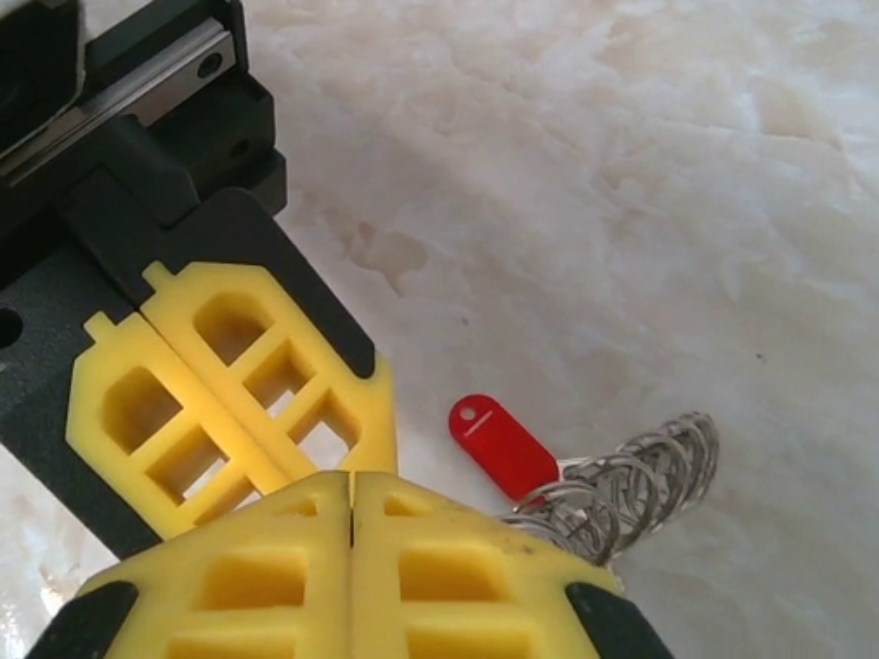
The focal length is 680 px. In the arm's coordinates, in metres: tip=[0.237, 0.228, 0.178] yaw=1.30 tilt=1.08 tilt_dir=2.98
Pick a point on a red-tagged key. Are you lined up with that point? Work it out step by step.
Red-tagged key: at (510, 455)
Where the gripper would land if lowered straight down: (450, 641)
Offset right in the image ~ 0.027 m
Offset up in the image ~ 0.057 m
Image right, in the arm's axes = (cos(yaw), sin(yaw)) = (cos(1.30), sin(1.30)) = (0.267, 0.964)
Image up, in the arm's axes = (-sin(yaw), cos(yaw)) = (-0.964, 0.267)
Move = offset right * image right + offset up * image up = 0.027 * (0.267, 0.964) + 0.057 * (-0.964, 0.267) = (-0.048, 0.041) m
New position = tip + move = (0.237, 0.228) + (-0.048, 0.041) = (0.189, 0.269) m
Length of the move = sqrt((-0.048)**2 + 0.041**2) = 0.063 m
Lined up (within 0.02 m)? 0.063 >= 0.02, so no
